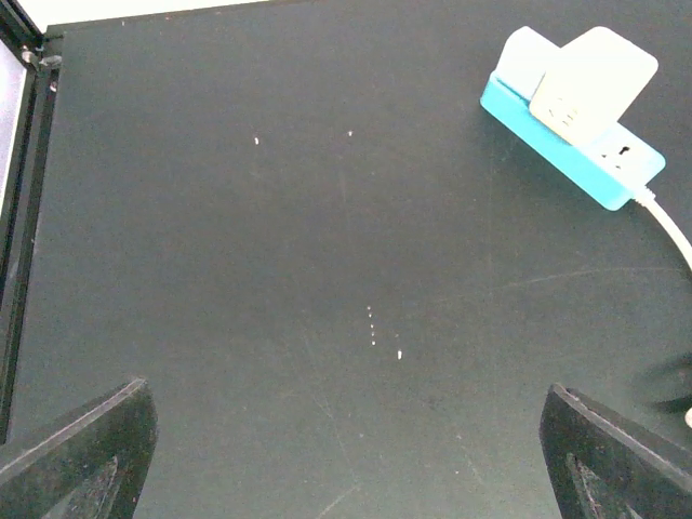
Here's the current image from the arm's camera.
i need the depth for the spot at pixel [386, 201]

14in

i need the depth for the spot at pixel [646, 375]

12in

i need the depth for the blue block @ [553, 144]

14in

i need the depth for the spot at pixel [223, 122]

15in

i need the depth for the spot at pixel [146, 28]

18in

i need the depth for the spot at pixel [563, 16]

18in

